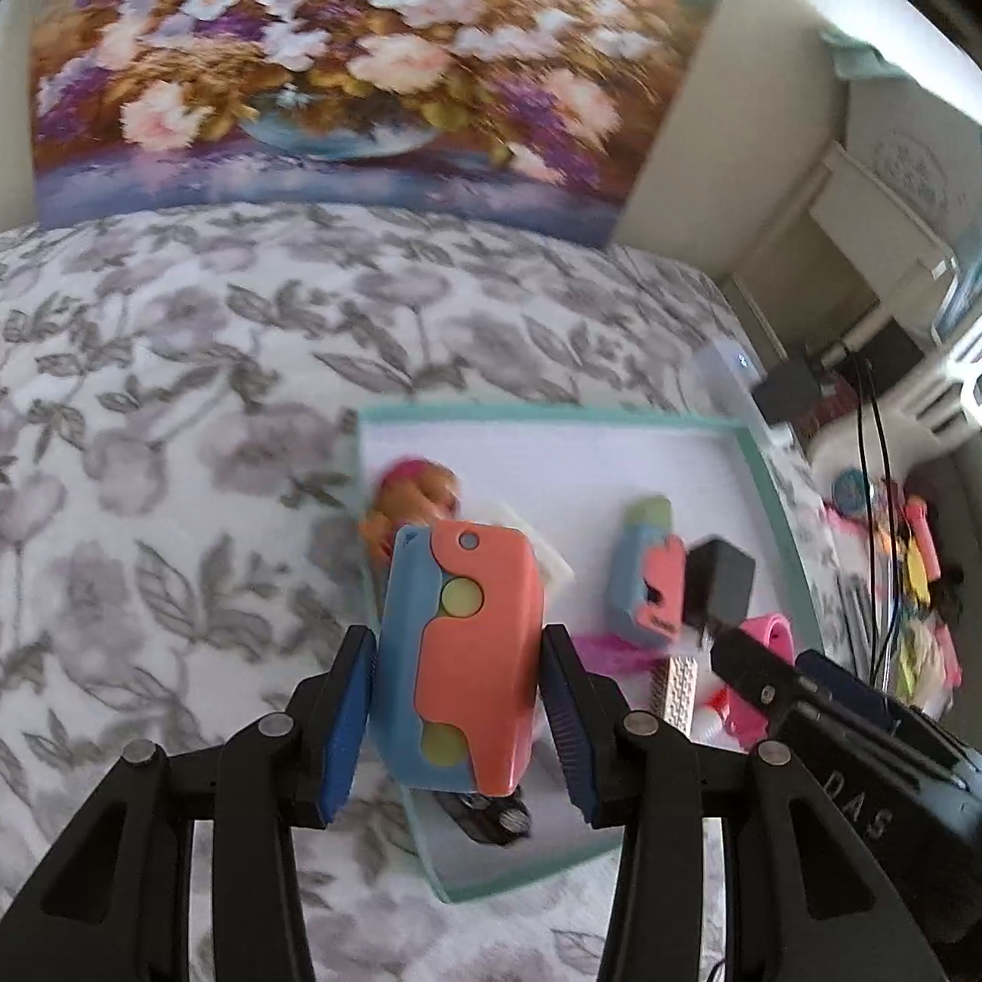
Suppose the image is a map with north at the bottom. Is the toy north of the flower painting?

yes

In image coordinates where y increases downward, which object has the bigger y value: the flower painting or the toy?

the toy

